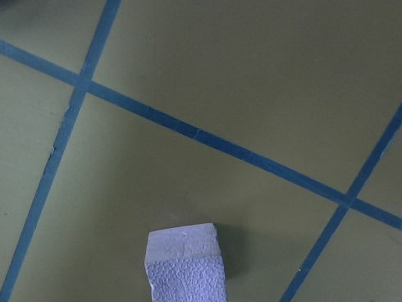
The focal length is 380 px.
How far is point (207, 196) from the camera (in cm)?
32.0
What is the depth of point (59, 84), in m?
0.294
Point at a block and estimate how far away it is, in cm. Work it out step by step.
Location: (186, 278)
Edge pixels: (149, 283), (224, 271)
Apparent size = sqrt((224 - 149)**2 + (283 - 271)**2) = 76 px
Real size ~ 5.4 cm
Depth = focal length * real size / apparent size = 380 * 5.4 / 76 = 27.0 cm
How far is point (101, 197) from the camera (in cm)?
32.1
